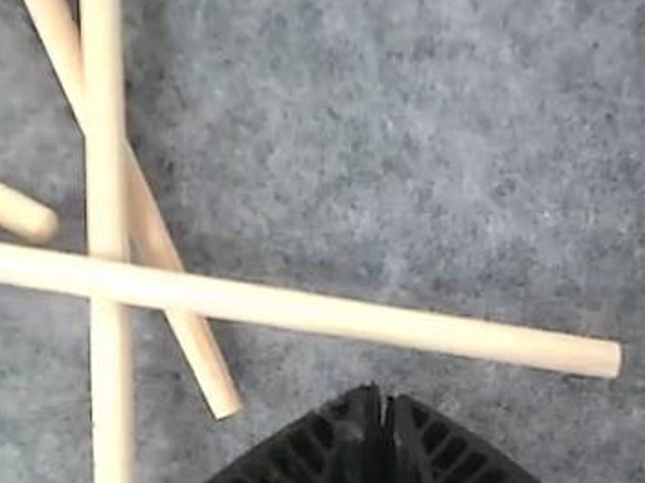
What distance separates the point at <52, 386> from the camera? 14 centimeters
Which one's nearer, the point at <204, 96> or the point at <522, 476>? The point at <522, 476>
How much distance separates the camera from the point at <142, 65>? 14 centimeters
